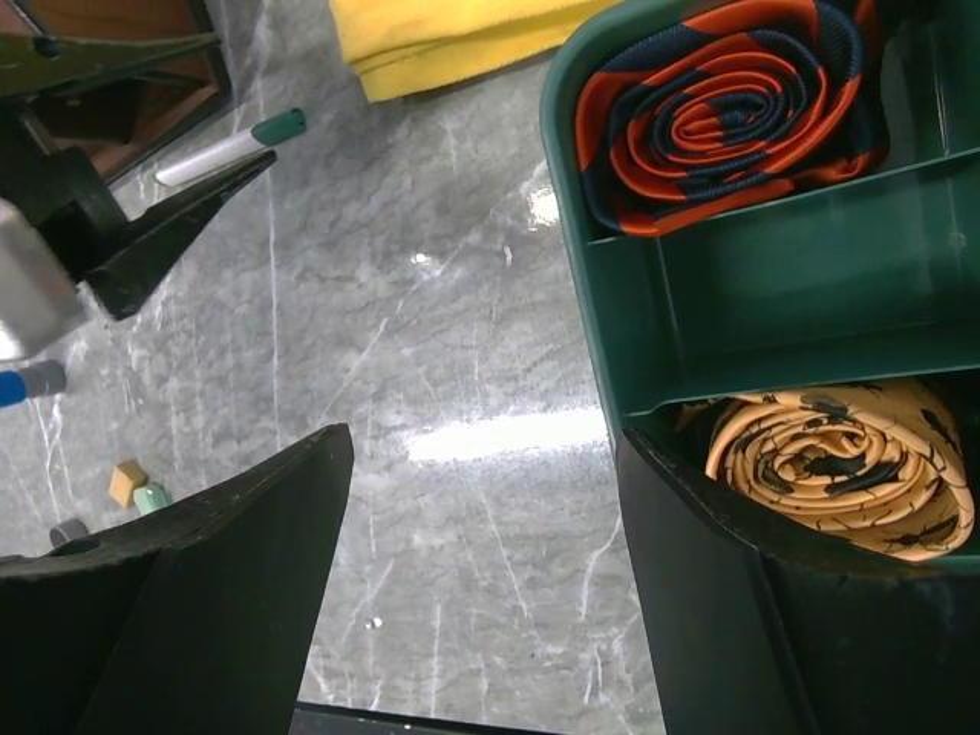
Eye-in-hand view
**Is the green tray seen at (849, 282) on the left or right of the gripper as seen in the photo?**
right

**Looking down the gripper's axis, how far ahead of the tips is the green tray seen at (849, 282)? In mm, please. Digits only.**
94

